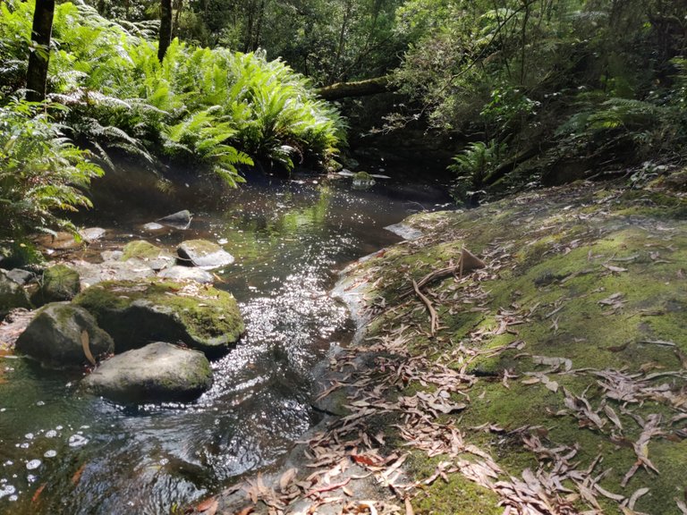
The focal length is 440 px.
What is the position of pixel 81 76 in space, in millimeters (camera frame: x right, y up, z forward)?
(-4242, 2937, 7180)

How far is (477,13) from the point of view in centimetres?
1152

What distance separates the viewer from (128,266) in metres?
5.34

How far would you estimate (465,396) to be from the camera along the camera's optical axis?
2762 mm

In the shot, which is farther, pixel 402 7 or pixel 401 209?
pixel 402 7

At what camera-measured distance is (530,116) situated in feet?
33.1

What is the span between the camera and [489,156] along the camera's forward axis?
11.6 meters

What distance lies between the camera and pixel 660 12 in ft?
26.4

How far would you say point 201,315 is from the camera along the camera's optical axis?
13.6 feet

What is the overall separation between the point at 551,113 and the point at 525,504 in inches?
362

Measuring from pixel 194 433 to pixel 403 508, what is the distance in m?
1.61

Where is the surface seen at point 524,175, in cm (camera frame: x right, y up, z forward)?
(390, 176, 954)

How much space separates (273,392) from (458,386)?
4.84 ft

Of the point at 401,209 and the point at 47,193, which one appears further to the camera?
the point at 401,209

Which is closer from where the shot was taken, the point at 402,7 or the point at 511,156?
the point at 511,156

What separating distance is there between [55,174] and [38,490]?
142 inches

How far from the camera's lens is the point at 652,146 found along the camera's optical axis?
6.36 meters

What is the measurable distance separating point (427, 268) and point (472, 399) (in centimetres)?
239

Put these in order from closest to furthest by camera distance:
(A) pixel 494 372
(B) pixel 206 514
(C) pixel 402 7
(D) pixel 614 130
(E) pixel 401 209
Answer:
1. (B) pixel 206 514
2. (A) pixel 494 372
3. (D) pixel 614 130
4. (E) pixel 401 209
5. (C) pixel 402 7

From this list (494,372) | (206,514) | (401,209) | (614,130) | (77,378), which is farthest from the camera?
(401,209)

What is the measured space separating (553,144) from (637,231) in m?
6.04

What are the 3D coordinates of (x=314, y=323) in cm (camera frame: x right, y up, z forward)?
(-31, -69, 465)

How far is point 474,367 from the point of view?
300 cm
